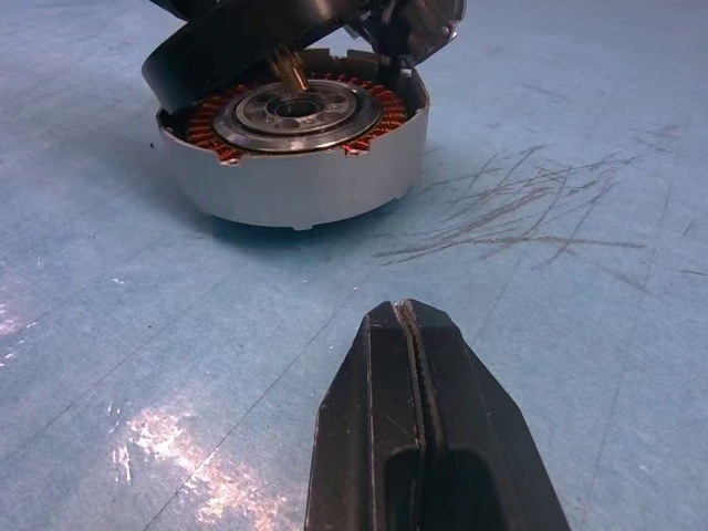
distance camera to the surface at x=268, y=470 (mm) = 97
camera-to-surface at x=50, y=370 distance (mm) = 113
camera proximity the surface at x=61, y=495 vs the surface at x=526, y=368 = surface at x=61, y=495
